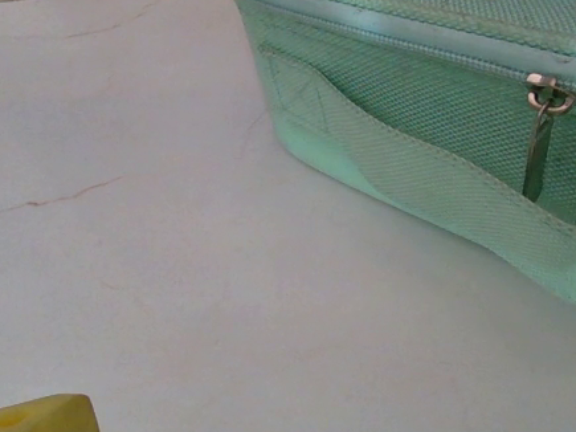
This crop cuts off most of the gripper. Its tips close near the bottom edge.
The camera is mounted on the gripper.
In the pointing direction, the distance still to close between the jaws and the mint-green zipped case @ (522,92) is 6.4cm.
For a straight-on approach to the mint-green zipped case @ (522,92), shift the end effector 4.2cm to the right and 4.6cm up.
